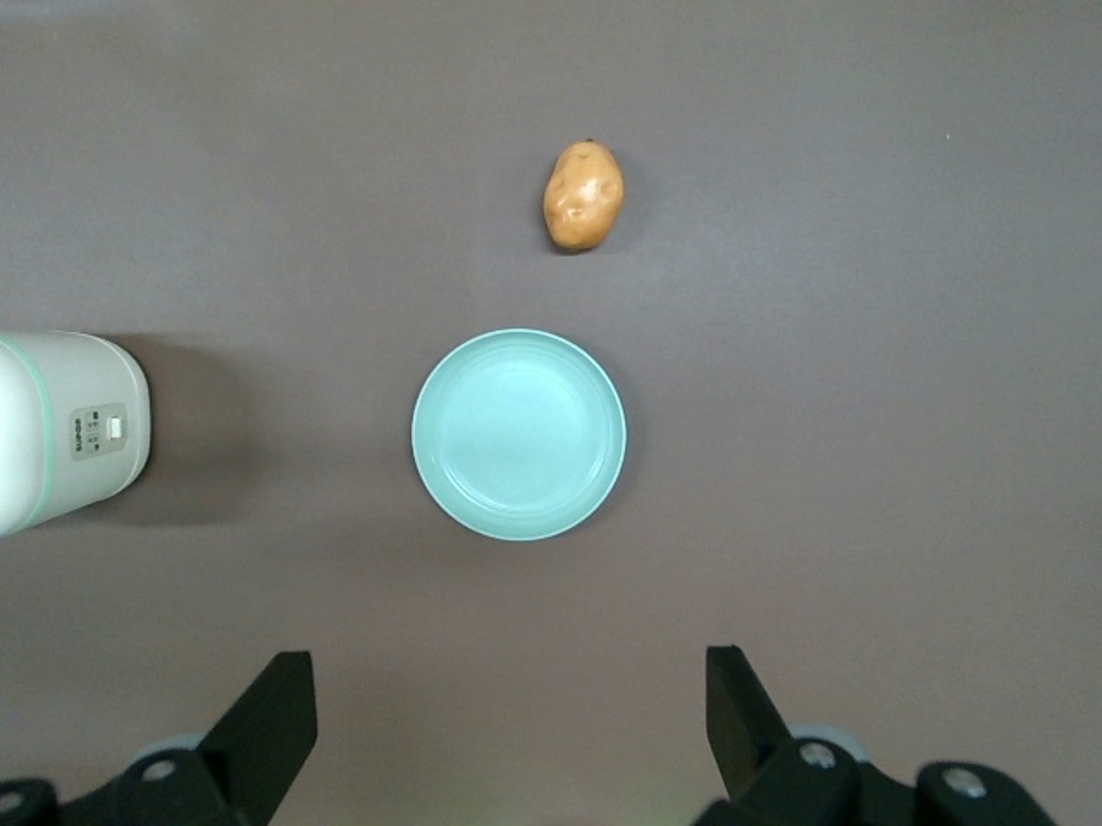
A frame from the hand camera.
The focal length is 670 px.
Using top-left origin pixel coordinates, which of the rice cooker or the orange potato has the maximum vertical coordinate?
(1) the rice cooker
(2) the orange potato
1
If this photo were rotated a quarter turn clockwise, would the rice cooker end up above or below the orange potato?
(1) above
(2) below
1
Suppose the image is rotated so its right edge becomes the top edge. Would the orange potato be below or above the rice cooker?
(1) above
(2) below
1
Rotate this image 180 degrees: would the orange potato then appear higher than the rice cooker?
(1) no
(2) yes
1
